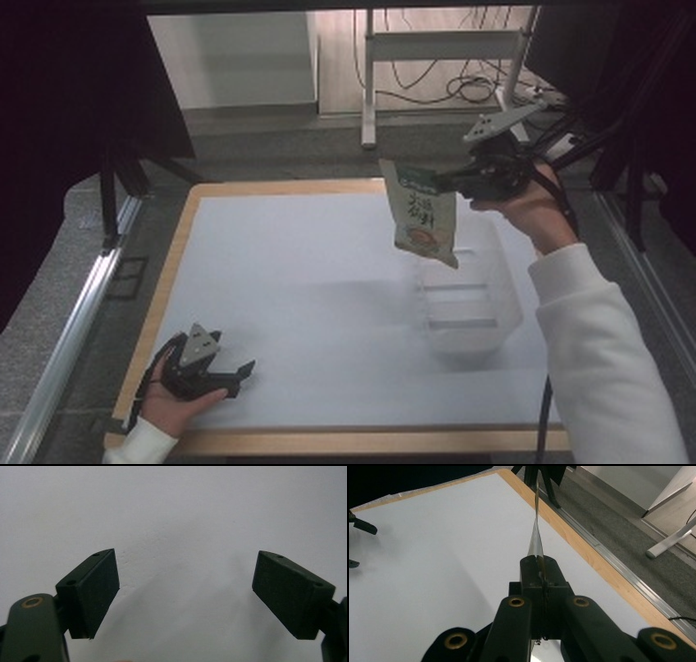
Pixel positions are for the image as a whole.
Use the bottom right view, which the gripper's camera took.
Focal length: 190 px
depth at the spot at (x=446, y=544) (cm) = 43.3
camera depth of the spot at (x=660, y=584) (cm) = 125.0
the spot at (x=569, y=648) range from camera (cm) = 6.7
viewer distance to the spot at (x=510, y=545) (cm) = 45.3
